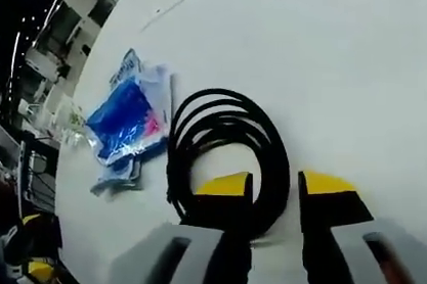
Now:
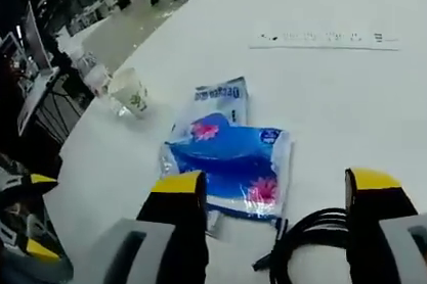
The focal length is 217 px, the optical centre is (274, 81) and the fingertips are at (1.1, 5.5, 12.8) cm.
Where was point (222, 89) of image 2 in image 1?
[123, 67]
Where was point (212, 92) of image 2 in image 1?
[118, 76]
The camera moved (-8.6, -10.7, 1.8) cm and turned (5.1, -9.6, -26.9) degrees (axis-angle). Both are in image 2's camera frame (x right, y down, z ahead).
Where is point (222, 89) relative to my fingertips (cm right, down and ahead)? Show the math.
Same point in image 1: (123, 67)
Lens distortion: too large to triangulate
Estimated depth ≈ 32.1 cm
Right of the camera = (x − centre x) × depth ÷ focal length = (222 − 274) × 32.1 ÷ 217 = -7.7 cm
Down from the camera = (y − centre y) × depth ÷ focal length = (89 − 81) × 32.1 ÷ 217 = 1.2 cm
Offset = (right, down, depth) − fingertips = (-7.7, 1.2, 32.1) − (1.1, 5.5, 12.8) = (-8.8, -4.3, 19.3) cm
If I closed now, would that point be between the fingertips? no
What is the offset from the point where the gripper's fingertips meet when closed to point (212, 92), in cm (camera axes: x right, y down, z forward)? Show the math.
Same point in image 1: (118, 76)
Lens distortion: too large to triangulate
Estimated depth ≈ 33.0 cm
Right of the camera ≈ -9.7 cm
Down from the camera ≈ 1.7 cm
Offset = (right, down, depth) − fingertips = (-9.7, 1.7, 33.0) − (1.1, 5.5, 12.8) = (-10.8, -3.8, 20.2) cm
If I closed now, would that point be between the fingertips? no
